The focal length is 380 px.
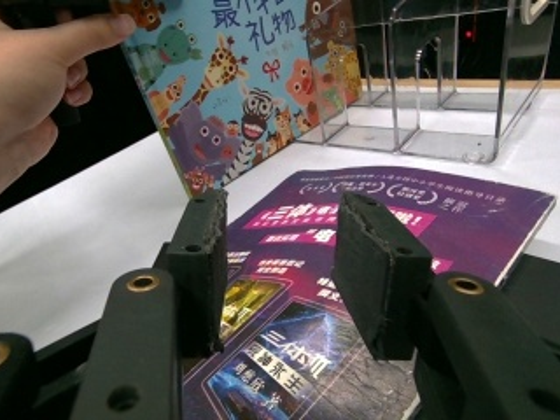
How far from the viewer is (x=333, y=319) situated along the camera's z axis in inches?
6.48

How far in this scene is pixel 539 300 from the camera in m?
0.16

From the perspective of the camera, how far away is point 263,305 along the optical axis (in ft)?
0.59

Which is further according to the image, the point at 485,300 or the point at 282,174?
the point at 282,174

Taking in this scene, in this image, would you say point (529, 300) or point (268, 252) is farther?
point (268, 252)

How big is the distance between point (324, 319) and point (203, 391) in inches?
2.26

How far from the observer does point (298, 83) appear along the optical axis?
0.42 metres

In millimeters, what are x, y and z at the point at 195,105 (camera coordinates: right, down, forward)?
(-79, -96, 346)

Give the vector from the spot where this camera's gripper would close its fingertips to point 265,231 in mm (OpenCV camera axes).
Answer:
(-11, 8, 143)

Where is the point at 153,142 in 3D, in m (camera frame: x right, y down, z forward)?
(-0.187, -0.099, 0.546)

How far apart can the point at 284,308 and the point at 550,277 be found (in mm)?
114

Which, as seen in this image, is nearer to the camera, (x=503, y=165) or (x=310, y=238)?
(x=310, y=238)

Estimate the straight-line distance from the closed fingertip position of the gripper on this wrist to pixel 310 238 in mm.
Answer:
108

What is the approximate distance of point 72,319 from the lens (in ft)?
0.88

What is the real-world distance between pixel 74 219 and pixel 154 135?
21.5 cm

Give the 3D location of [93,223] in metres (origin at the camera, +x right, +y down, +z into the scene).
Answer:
(-0.193, 0.014, 0.380)

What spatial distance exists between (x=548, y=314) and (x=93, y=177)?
0.49 metres

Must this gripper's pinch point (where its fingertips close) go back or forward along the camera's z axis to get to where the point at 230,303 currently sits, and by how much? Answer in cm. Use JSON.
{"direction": "forward", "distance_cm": 8.2}

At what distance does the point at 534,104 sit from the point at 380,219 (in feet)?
1.25

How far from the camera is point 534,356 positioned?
0.06 meters

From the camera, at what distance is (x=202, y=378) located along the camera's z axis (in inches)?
6.04

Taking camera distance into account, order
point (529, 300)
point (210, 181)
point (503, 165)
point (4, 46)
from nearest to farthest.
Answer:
point (529, 300), point (4, 46), point (503, 165), point (210, 181)

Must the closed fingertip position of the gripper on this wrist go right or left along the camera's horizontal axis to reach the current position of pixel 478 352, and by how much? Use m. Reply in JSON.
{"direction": "right", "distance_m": 0.028}

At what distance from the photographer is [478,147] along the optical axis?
1.095 feet

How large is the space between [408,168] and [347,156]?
5.14 inches

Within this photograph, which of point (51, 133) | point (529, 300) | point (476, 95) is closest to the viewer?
point (529, 300)

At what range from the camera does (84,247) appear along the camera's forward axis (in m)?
0.34
